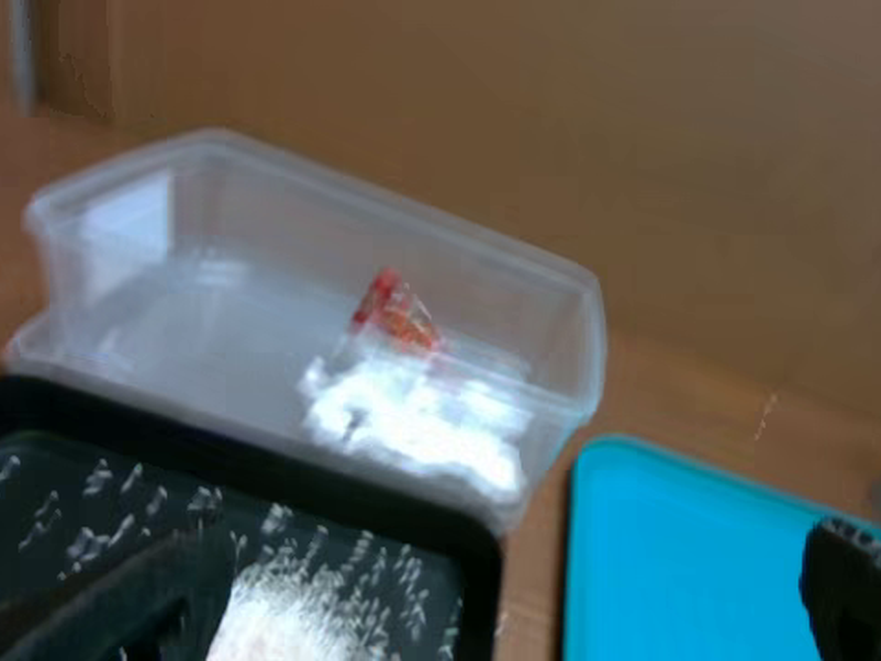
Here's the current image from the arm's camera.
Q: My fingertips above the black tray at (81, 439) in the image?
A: no
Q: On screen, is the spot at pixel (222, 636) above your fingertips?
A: no
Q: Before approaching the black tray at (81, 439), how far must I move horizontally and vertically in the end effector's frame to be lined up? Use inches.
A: 9.0 in left; 4.4 in down
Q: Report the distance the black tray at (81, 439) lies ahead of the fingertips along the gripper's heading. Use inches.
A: approx. 7.1 in
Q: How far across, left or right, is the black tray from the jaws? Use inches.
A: 9.0 in left
